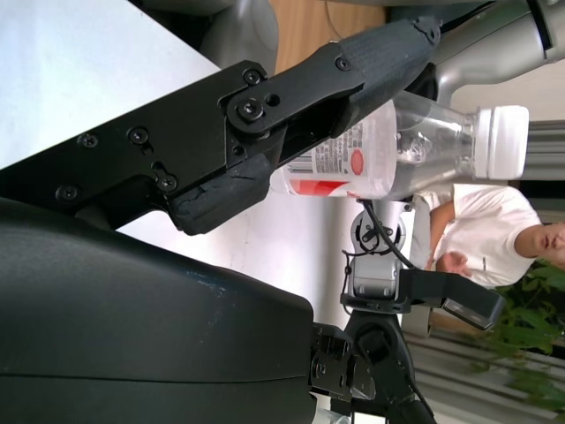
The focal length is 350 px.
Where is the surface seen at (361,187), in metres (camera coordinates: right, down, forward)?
(0.036, -0.012, 0.172)

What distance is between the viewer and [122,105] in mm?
179

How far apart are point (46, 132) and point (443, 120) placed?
17.6 cm

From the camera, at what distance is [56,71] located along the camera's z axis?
152 millimetres

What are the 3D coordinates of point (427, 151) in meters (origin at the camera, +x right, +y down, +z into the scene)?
(0.063, -0.028, 0.157)

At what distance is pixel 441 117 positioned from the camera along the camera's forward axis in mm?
158

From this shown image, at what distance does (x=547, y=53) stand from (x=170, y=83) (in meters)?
0.308

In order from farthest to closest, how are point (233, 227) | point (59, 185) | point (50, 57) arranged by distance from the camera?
1. point (233, 227)
2. point (50, 57)
3. point (59, 185)

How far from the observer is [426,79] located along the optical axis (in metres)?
0.336

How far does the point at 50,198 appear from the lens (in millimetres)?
61

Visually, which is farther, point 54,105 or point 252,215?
point 252,215

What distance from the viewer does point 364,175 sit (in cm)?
16.7

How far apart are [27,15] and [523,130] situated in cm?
21.0

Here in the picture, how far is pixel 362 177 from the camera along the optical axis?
168mm

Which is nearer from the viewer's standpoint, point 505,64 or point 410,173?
point 410,173

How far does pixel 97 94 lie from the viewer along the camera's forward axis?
0.551ft

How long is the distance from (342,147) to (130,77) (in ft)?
0.385
